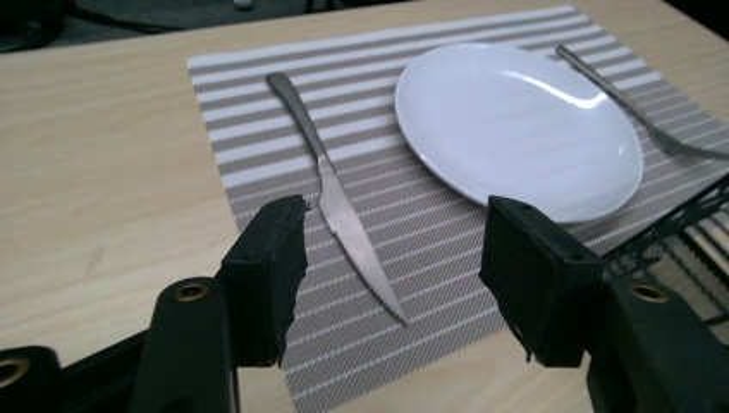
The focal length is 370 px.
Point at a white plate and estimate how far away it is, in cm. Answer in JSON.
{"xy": [518, 131], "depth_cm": 30.8}
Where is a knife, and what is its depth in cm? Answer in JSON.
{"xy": [336, 205], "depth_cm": 25.3}
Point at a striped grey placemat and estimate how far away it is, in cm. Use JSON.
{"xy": [353, 348], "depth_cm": 20.3}
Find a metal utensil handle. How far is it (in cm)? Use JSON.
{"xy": [277, 80], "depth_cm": 31.6}
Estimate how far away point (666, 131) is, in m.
0.338
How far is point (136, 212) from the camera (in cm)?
23.5
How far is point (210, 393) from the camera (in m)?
0.049
